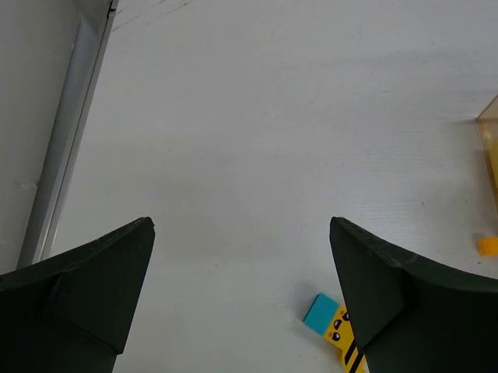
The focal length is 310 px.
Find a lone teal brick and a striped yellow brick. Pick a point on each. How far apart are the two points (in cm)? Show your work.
Lone teal brick: pixel (320, 312), depth ~ 26.5 cm
Striped yellow brick: pixel (344, 342), depth ~ 25.4 cm
Offset in the image plane ~ 2.7 cm
Depth offset = 26.5 - 25.4 = 1.1 cm
Total distance = sqrt(offset in the image plane**2 + depth offset**2) = sqrt(2.7**2 + 1.1**2) = 2.9 cm
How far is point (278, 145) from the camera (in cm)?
36.4
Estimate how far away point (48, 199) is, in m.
0.445
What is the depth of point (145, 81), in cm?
42.8
